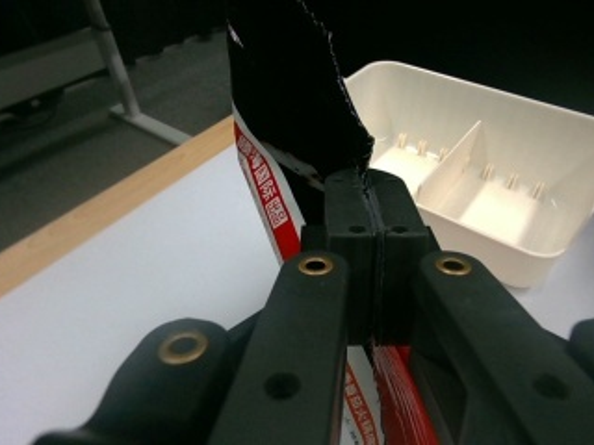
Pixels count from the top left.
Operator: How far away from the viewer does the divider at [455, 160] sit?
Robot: Close to 36.7cm.
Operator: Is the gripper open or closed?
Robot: Closed, pinching an item between its fingers.
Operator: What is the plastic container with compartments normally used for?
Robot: It is normally used for holding and sorting small items.
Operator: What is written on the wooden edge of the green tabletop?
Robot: The tabletop is white, not green, and no writing is visible on its edge.
